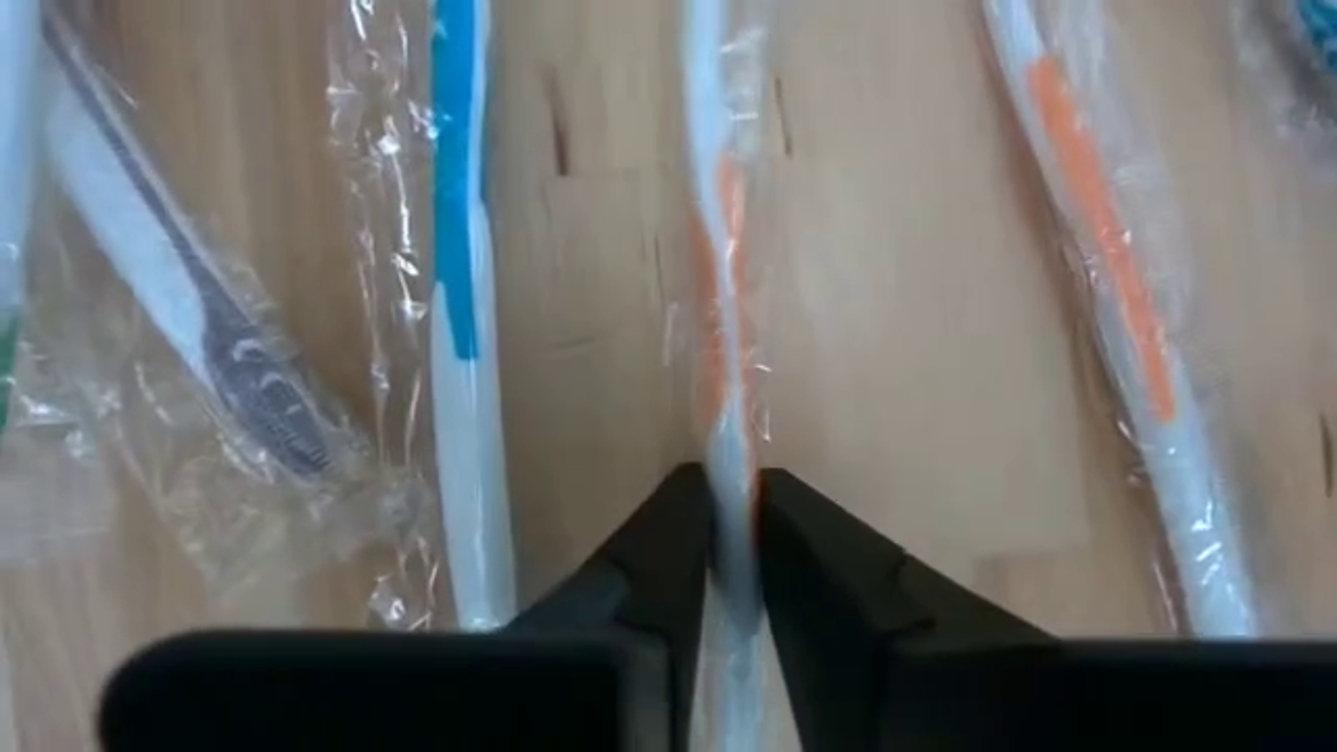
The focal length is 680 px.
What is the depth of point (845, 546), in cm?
7.6
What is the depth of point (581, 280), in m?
0.098
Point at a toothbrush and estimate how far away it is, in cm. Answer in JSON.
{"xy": [466, 385], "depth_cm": 9.3}
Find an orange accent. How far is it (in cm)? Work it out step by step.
Pixel: (1074, 145)
Endpoints: (1042, 60), (1175, 410)
Size in the image = √((1175 - 1042)² + (410 - 60)²) = 374 px
Real size ≈ 5.9 cm
Distance = focal length · real size / size in the image = 680 · 5.9 / 374 = 10.7 cm
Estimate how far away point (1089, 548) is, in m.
0.108
